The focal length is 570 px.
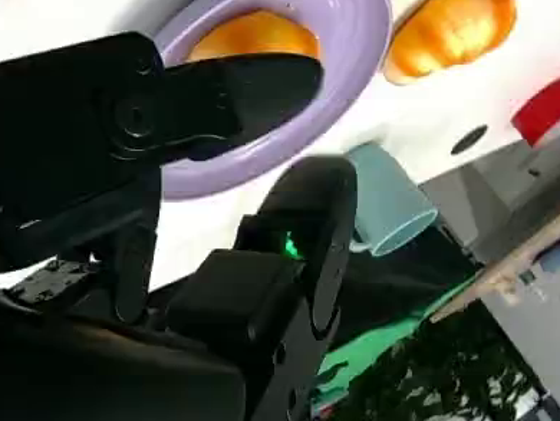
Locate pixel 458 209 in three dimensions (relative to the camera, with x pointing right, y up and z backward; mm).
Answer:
(650, 4, -2079)

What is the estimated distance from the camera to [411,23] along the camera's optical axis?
41.4 cm

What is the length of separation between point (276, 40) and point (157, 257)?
277 millimetres

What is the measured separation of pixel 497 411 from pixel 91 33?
13.550 ft

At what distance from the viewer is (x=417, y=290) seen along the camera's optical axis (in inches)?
43.27

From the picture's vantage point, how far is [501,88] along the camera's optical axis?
0.66 meters

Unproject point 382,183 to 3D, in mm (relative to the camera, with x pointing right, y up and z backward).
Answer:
(100, 26, -558)

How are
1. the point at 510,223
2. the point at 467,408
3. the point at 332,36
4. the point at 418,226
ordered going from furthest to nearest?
the point at 467,408
the point at 510,223
the point at 418,226
the point at 332,36

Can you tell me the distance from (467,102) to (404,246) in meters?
0.53

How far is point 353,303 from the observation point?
1.04 m

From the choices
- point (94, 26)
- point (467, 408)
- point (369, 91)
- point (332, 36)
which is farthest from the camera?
point (467, 408)

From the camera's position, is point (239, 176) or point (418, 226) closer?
point (239, 176)

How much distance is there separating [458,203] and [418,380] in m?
2.14

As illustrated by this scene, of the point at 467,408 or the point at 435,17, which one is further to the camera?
the point at 467,408

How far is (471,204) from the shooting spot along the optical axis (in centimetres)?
214.4

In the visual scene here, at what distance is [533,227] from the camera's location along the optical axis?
2.04m

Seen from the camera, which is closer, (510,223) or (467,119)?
(467,119)

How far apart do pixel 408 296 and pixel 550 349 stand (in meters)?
1.49

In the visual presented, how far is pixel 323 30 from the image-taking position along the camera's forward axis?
1.198ft

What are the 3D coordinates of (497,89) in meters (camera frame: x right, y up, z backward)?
(0.246, 0.136, -0.653)

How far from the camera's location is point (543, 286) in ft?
7.16

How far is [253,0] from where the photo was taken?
0.30m

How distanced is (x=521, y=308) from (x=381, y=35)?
2190 mm
